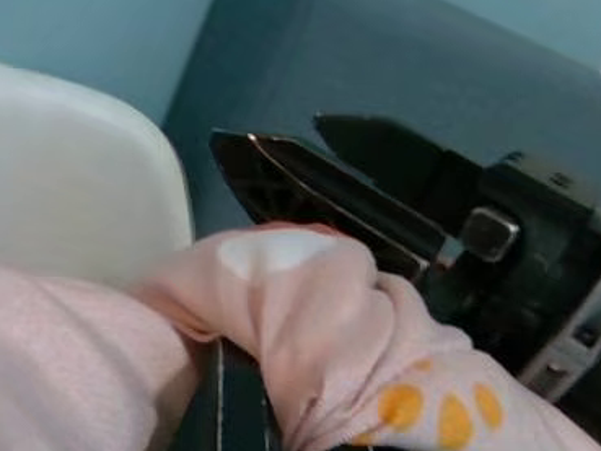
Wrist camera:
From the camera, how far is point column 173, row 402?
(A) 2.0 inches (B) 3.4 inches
(B)

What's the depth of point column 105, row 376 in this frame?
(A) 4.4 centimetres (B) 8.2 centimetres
(B)

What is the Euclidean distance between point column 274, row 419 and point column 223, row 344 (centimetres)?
1.5 centimetres

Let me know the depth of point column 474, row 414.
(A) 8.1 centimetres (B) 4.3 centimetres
(A)

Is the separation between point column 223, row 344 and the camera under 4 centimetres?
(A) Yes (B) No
(B)

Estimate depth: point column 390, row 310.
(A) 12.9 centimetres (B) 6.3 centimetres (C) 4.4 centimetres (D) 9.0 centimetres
(D)

